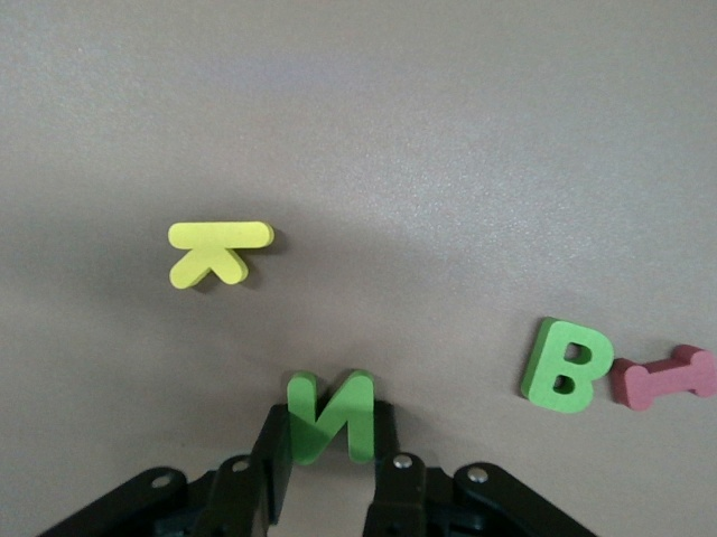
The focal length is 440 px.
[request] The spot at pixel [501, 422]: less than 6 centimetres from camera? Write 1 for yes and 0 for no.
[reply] 0
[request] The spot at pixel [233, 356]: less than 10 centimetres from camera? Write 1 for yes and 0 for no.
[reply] 0
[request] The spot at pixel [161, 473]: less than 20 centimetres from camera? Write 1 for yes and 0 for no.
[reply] 1
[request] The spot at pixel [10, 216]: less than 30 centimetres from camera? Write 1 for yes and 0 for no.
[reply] 1
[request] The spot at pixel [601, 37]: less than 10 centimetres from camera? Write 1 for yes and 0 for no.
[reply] 0
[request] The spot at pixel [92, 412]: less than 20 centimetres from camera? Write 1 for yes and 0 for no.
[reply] 1
